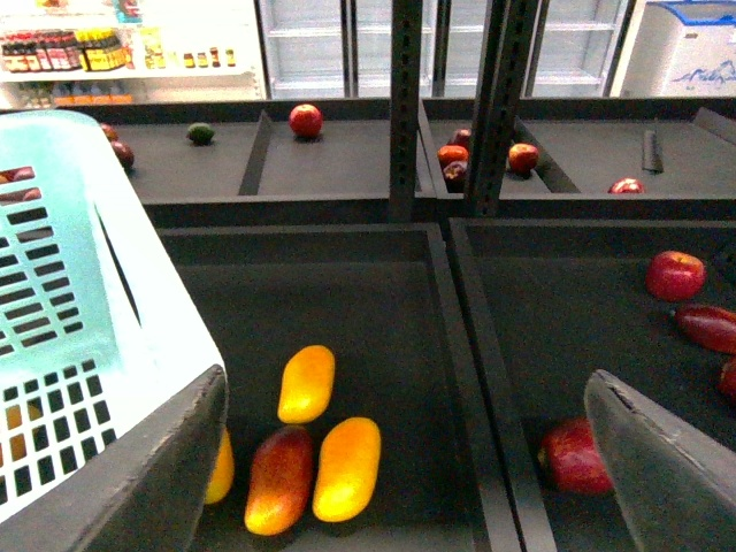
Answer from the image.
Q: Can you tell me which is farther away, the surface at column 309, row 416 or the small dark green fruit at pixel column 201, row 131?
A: The small dark green fruit at pixel column 201, row 131.
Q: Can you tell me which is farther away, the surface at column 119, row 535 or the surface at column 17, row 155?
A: The surface at column 17, row 155.
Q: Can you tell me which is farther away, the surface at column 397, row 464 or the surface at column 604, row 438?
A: The surface at column 397, row 464.
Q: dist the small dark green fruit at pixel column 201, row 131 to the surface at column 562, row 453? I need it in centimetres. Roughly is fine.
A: 128 cm.
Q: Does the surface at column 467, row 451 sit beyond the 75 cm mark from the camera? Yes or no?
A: No.
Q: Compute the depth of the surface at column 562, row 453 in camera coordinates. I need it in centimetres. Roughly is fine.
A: 48 cm.
